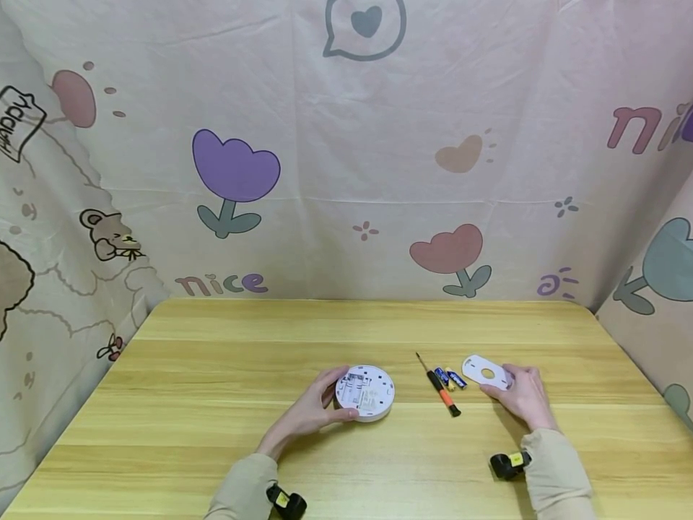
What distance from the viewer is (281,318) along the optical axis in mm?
739

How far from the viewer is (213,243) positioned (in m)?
0.673

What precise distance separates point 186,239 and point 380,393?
48.7 cm

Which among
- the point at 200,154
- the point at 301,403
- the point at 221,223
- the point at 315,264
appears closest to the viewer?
the point at 301,403

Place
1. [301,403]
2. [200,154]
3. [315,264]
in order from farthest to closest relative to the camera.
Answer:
[315,264] → [200,154] → [301,403]

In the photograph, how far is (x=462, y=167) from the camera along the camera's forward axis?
22.30 inches

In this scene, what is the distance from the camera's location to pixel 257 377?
609mm

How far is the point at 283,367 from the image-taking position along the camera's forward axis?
0.629 metres

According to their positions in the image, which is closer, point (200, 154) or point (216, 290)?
point (200, 154)

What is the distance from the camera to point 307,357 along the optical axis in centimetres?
65.1

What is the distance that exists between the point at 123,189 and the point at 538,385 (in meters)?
0.781

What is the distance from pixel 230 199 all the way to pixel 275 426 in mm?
414

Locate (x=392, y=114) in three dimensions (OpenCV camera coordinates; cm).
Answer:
(6.9, -24.1, 49.6)

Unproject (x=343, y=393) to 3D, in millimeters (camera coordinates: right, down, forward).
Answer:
(-5, 246, 554)

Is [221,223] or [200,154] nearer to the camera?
[200,154]

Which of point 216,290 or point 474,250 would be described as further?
point 216,290

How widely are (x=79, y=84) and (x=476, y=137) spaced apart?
0.579m

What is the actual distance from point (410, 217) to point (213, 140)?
1.195ft

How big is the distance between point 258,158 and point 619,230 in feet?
2.245

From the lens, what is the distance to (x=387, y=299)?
0.794m

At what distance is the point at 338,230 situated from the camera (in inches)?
25.44

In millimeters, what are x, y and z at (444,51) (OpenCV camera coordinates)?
(131, -312, 447)

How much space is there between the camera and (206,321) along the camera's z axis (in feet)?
2.398
